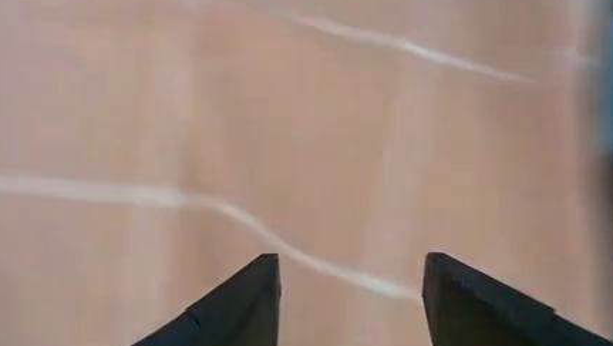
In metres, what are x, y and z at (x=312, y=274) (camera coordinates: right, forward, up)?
(0.003, 0.280, -0.062)

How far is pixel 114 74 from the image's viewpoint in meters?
0.314

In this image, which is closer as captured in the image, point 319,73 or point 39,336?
point 39,336

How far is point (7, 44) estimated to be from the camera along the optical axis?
310 mm

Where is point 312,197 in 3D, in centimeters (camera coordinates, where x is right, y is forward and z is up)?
(0.4, 30.0, -1.6)

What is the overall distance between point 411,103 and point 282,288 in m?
0.163

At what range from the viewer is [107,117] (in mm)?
301

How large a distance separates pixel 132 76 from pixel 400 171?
19.4cm

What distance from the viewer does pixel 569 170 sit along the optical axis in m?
0.334

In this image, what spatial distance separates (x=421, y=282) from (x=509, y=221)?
0.078 m

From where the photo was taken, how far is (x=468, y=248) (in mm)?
300

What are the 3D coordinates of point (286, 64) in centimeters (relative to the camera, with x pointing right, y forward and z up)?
(-1.5, 33.6, 7.8)

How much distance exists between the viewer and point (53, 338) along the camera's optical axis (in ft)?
0.804

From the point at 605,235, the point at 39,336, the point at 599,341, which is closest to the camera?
the point at 599,341

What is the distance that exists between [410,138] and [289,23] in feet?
0.412

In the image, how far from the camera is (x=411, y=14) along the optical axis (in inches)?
14.60

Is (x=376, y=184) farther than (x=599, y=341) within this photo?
Yes

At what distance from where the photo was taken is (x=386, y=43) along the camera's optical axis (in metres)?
0.356

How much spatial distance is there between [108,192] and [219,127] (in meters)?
0.082

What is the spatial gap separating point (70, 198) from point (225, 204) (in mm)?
94

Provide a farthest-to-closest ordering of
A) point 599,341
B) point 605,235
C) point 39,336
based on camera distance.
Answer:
1. point 605,235
2. point 39,336
3. point 599,341

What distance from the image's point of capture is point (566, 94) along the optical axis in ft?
1.181

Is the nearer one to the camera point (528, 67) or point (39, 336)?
point (39, 336)
